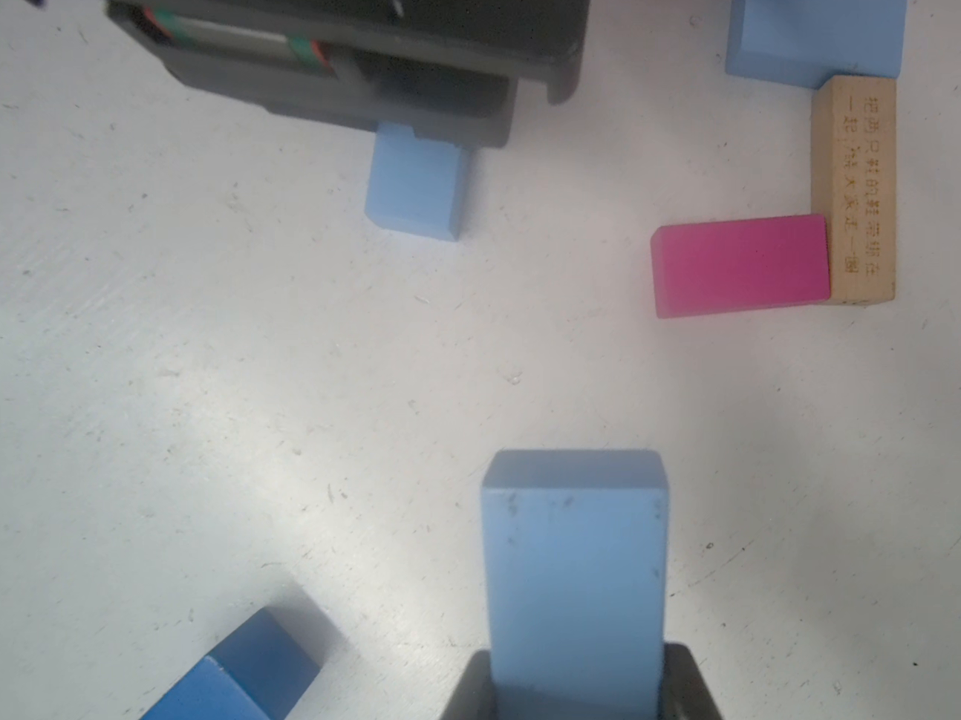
object length the magenta block at column 741, row 266	6.0 cm
the wooden block at column 852, row 151 length estimate	7.4 cm
